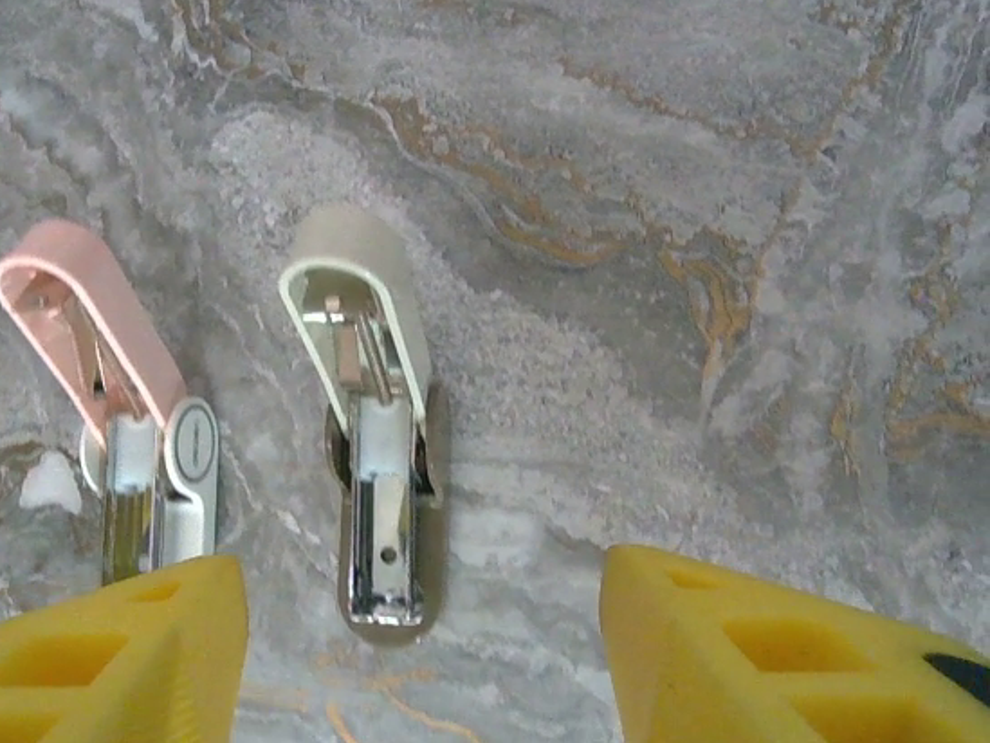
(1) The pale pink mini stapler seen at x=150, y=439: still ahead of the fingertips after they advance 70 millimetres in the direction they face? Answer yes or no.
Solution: yes
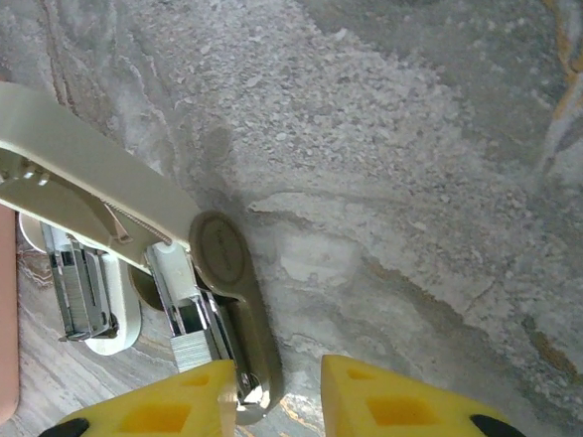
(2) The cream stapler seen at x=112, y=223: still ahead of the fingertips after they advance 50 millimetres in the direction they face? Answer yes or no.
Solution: no
